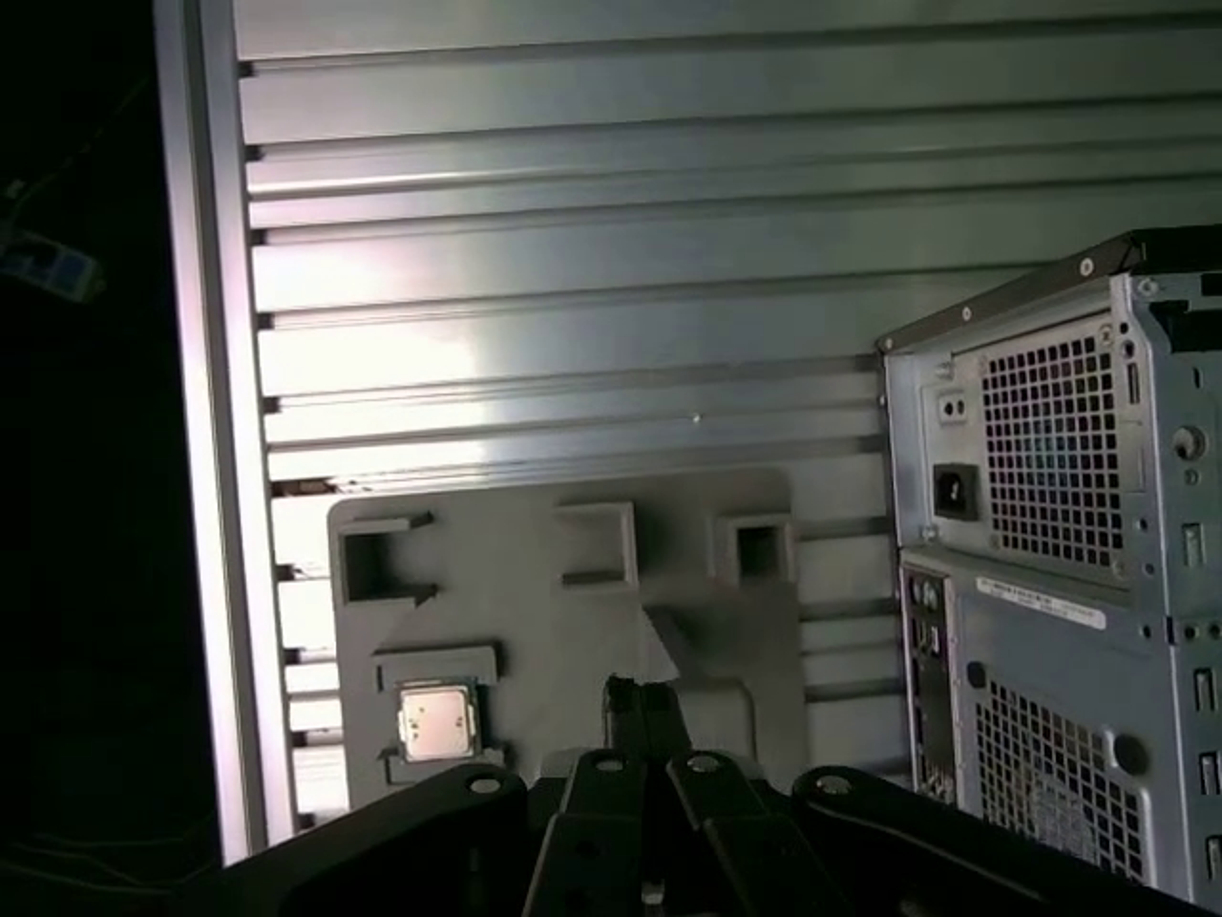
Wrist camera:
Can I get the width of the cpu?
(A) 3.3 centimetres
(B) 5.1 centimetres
(A) 3.3 centimetres
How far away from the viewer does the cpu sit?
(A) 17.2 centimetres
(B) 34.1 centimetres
(B) 34.1 centimetres
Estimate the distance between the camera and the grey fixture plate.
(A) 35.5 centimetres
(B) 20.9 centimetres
(A) 35.5 centimetres
